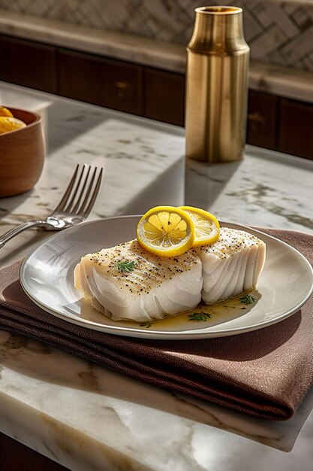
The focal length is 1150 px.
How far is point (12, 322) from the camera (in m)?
1.011
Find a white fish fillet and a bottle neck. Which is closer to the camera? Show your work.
White fish fillet: pixel (139, 282), depth ≈ 98.8 cm
Bottle neck: pixel (218, 29), depth ≈ 131.2 cm
Depths: 98.8 < 131.2
Answer: white fish fillet
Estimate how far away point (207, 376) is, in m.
0.935
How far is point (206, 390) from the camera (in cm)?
93.0
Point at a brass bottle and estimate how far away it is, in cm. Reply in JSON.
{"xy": [217, 85], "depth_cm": 134.1}
